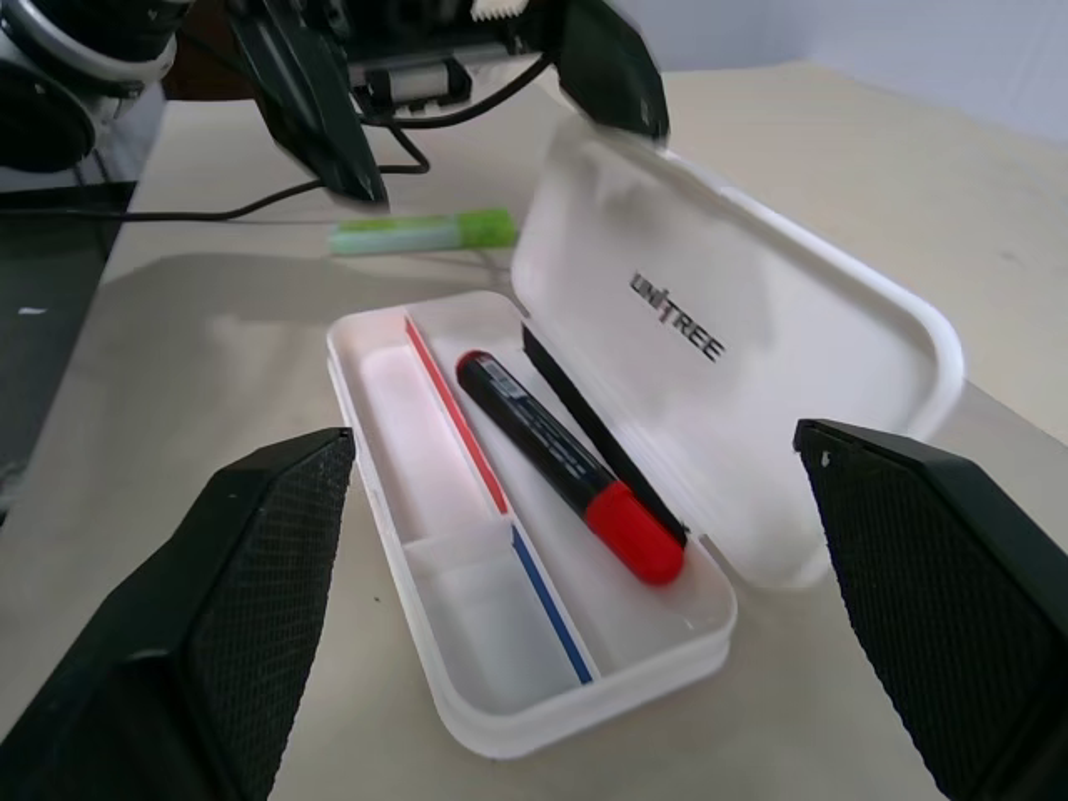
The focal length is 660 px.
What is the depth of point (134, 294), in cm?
32.7
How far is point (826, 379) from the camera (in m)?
0.166
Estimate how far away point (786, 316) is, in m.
0.178
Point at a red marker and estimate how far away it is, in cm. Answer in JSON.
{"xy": [568, 469], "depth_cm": 21.9}
